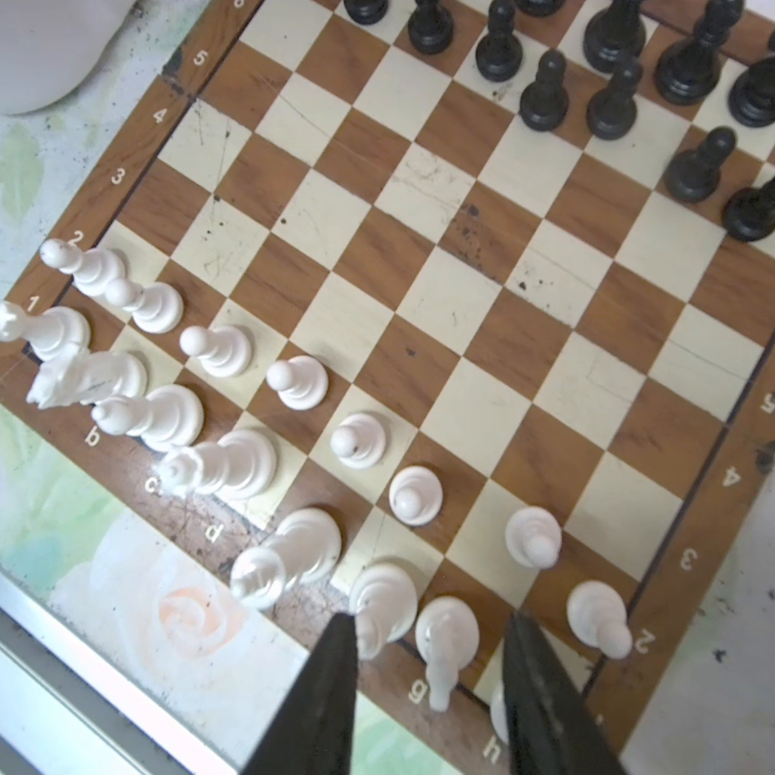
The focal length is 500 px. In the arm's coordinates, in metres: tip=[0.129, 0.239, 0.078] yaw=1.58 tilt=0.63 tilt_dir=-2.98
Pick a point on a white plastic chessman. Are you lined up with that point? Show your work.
White plastic chessman: at (446, 631)
Going straight down, the gripper lands at: (444, 565)
Gap right in the image ≈ 0.001 m
Gap up in the image ≈ -0.015 m
Image right, in the arm's axes = (cos(yaw), sin(yaw)) = (cos(1.58), sin(1.58)) = (-0.009, 1.000)
Image up, in the arm's axes = (-sin(yaw), cos(yaw)) = (-1.000, -0.009)
Move = gap right · image right + gap up · image up = 0.001 · (-0.009, 1.000) + (-0.015) · (-1.000, -0.009) = (0.015, 0.001) m
New position = tip + move = (0.129, 0.239) + (0.015, 0.001) = (0.144, 0.240) m
Length of the move = √(0.015² + 0.001²) = 0.015 m
Lined up (within 0.02 m)? 0.015 < 0.02, so yes
